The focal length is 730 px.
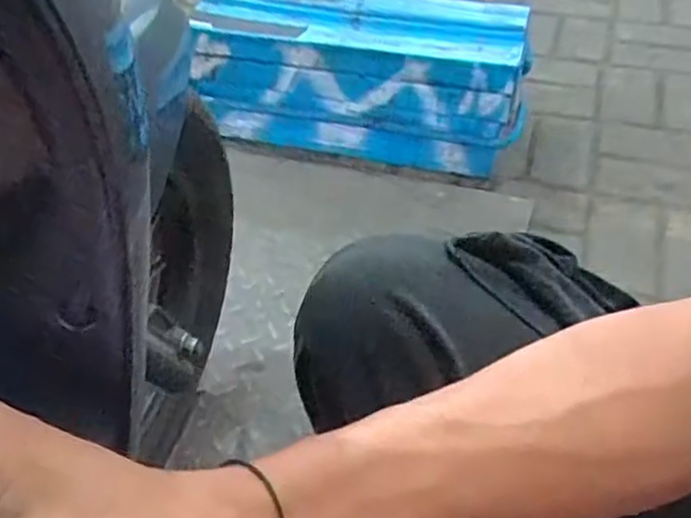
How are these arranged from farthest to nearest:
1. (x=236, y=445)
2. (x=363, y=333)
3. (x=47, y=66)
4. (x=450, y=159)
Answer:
(x=450, y=159), (x=236, y=445), (x=363, y=333), (x=47, y=66)

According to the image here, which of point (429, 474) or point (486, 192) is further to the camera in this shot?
point (486, 192)

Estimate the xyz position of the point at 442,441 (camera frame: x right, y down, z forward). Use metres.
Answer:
(0.037, 0.070, 0.275)

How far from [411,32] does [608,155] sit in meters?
0.418

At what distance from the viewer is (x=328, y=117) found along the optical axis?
3.984 feet

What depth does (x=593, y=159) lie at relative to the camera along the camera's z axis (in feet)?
4.143

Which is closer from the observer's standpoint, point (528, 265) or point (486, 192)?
point (528, 265)

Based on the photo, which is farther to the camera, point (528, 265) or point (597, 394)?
point (528, 265)

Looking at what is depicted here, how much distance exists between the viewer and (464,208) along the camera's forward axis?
117.8cm

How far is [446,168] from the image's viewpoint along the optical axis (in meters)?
1.233

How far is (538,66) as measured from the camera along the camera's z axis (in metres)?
1.475

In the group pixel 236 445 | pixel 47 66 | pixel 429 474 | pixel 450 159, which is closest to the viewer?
pixel 47 66

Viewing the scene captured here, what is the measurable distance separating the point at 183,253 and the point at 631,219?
72.7 cm

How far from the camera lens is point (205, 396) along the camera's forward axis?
908 mm

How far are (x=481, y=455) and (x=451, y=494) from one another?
0.062ft

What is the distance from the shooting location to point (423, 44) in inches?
43.70

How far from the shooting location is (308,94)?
3.927 feet

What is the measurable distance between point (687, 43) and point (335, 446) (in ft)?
5.246

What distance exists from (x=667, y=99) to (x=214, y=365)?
1.011 meters

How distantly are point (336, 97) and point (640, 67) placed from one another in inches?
27.30

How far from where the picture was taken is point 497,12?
3.916 ft

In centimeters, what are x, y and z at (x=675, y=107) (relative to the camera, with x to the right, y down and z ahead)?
(61.9, -28.3, 137.6)

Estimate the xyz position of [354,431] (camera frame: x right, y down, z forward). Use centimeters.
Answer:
(0.4, 6.6, 27.3)
